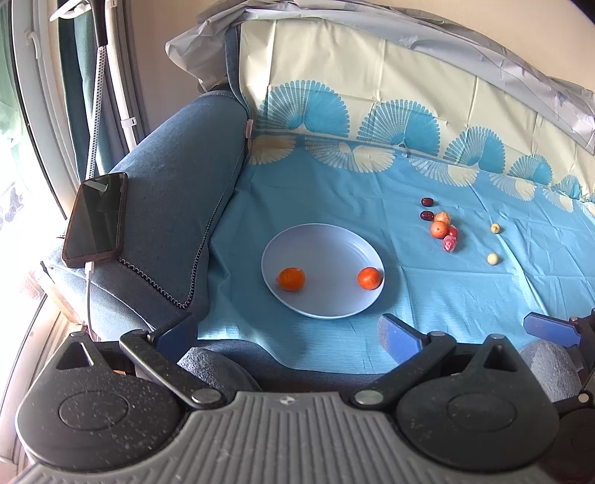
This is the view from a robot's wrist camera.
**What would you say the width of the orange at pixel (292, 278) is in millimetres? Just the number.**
42

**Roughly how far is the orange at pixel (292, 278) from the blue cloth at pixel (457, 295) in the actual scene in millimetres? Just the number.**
296

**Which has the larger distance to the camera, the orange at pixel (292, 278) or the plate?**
plate

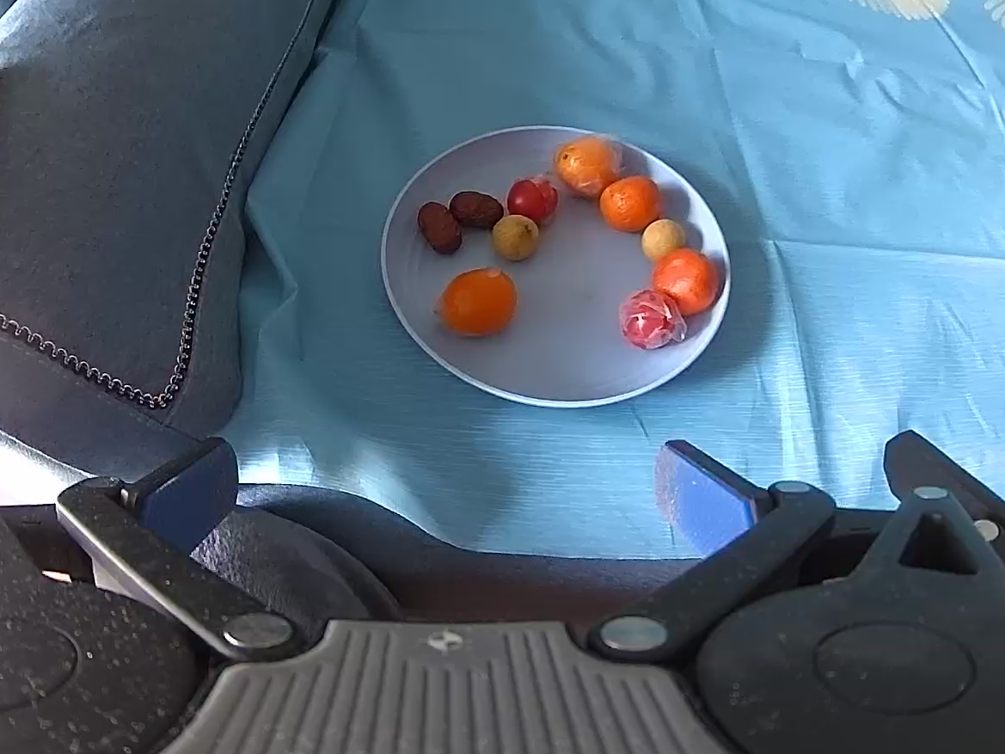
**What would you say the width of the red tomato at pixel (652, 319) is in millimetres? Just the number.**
32

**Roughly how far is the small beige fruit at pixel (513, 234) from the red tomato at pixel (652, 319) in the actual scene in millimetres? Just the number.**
92

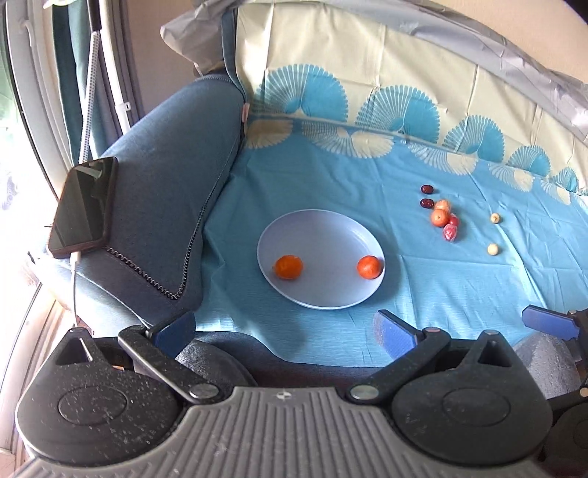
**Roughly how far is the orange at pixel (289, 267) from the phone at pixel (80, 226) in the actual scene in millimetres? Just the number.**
274

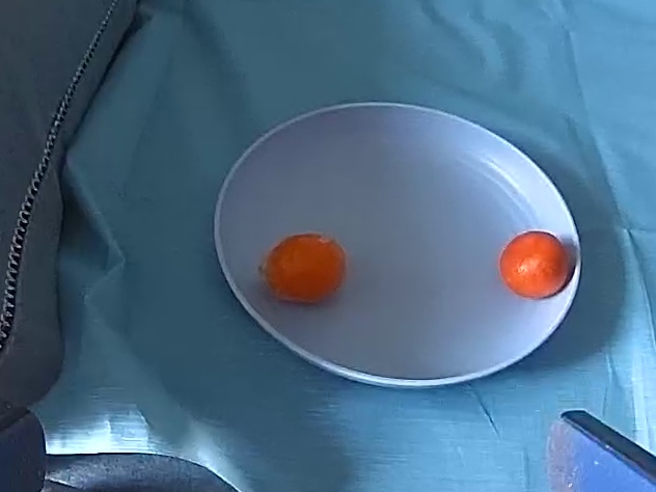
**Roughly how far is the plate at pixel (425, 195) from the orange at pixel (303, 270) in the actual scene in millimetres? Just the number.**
103

